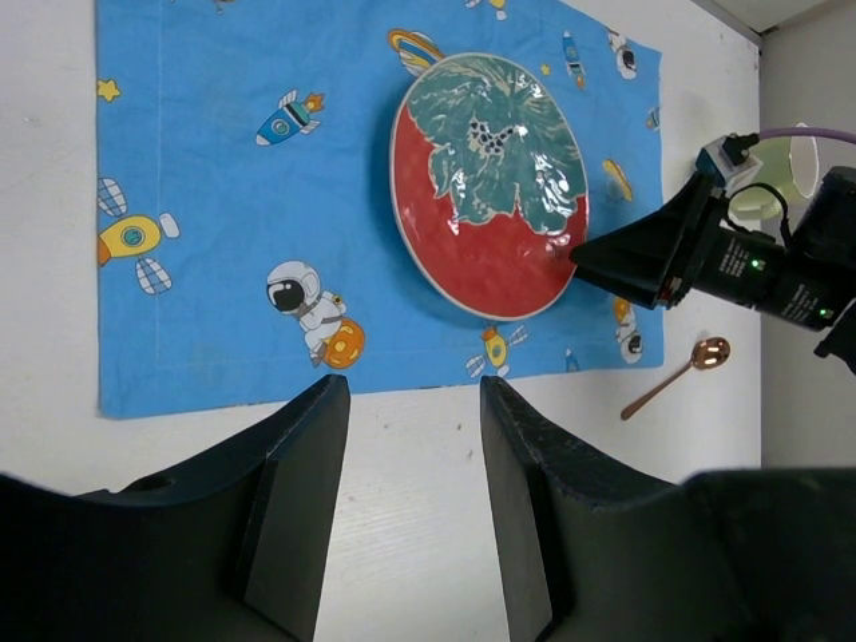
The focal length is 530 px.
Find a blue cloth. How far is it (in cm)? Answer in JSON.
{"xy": [197, 74], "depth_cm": 30.9}
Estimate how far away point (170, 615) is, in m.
0.057
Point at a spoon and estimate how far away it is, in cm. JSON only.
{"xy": [712, 353], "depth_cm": 65.8}
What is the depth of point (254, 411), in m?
0.331
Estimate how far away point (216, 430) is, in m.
0.317
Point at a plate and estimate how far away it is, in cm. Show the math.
Pixel: (488, 183)
Endpoints: (489, 55), (489, 317)
Size in pixels = 317 - 55 = 262 px
Physical size ≈ 21.3 cm
Depth = focal length · physical size / size in pixels = 530 · 21.3 / 262 = 43.1 cm
